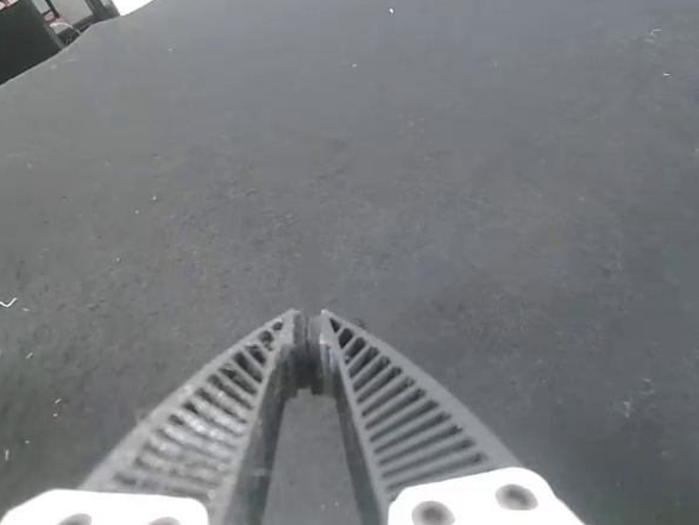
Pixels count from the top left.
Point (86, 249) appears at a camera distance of 279 mm.
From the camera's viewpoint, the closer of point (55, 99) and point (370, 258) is point (370, 258).
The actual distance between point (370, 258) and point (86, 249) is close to 152 mm.
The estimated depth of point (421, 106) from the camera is 271 mm.
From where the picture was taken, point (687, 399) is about 162 mm away.
